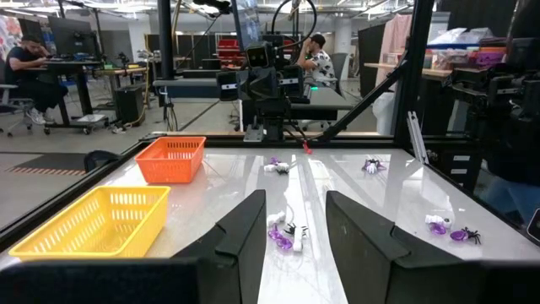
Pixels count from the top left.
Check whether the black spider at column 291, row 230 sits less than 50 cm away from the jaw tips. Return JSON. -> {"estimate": true}
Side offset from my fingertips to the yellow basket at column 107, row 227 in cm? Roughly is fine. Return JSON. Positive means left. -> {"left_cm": 25}
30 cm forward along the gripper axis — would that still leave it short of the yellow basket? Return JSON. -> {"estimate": false}
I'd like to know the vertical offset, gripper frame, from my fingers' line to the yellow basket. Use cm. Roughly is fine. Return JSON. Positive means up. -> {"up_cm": -18}
